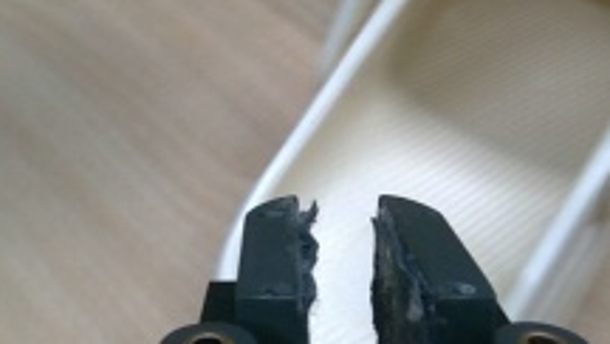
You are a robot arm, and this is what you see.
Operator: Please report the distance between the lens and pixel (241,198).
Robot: 0.225 meters
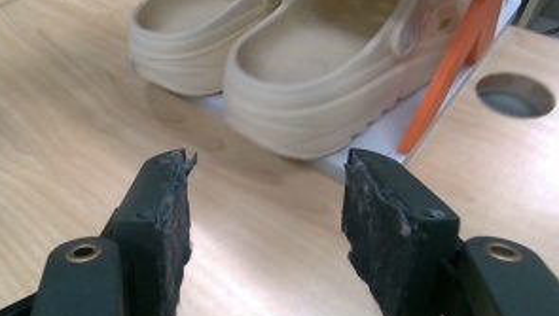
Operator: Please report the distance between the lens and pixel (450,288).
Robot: 0.075 meters
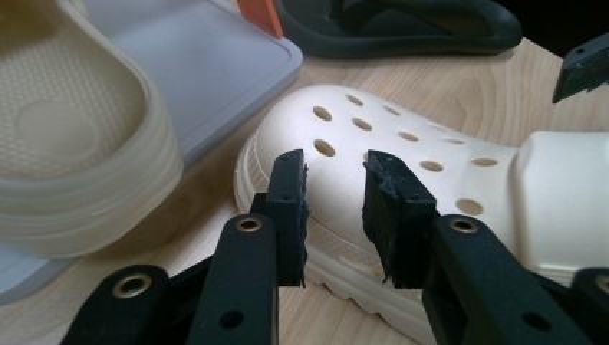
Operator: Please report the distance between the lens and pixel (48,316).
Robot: 0.133 meters
